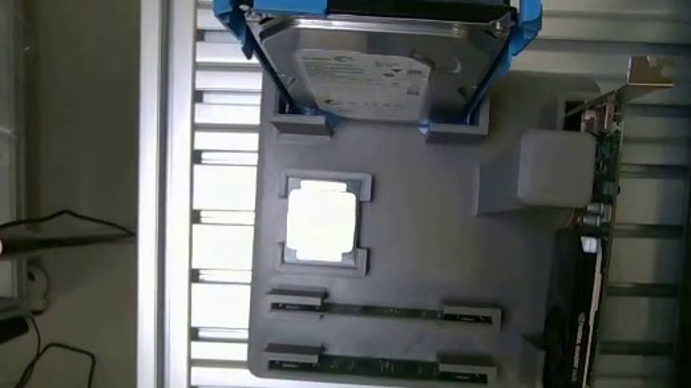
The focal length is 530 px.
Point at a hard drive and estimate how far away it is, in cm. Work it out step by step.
Location: (370, 47)
Opposite edges: (234, 32), (518, 52)
Span in the image = sqrt((518 - 234)**2 + (52 - 32)**2) = 285 px
Real span ~ 11.2 cm
Depth = focal length * real span / span in the image = 530 * 11.2 / 285 = 20.8 cm
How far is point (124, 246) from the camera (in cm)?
118.6
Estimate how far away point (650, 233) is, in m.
0.340
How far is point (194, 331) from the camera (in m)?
0.353
